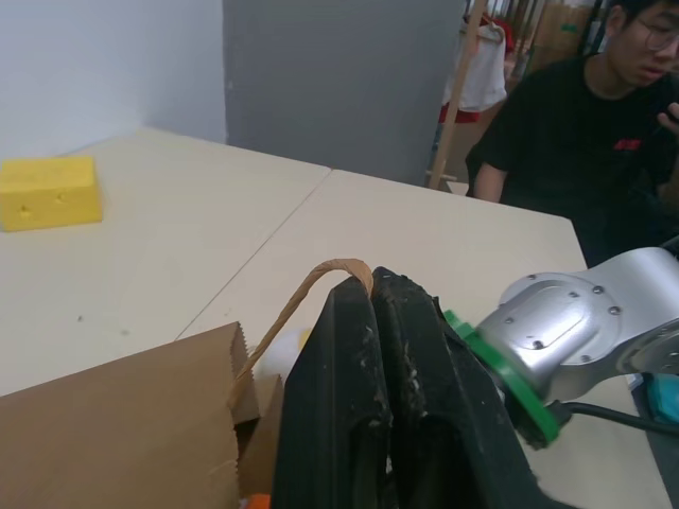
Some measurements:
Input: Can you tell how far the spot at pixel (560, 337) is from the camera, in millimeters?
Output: approximately 204mm
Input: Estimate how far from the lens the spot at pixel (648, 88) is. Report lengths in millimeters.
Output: approximately 871mm
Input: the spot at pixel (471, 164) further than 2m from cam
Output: no
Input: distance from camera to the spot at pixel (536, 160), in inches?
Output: approximately 36.6in
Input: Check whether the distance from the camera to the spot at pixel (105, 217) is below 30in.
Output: yes
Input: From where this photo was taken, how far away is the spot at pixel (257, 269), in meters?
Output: approximately 0.444m
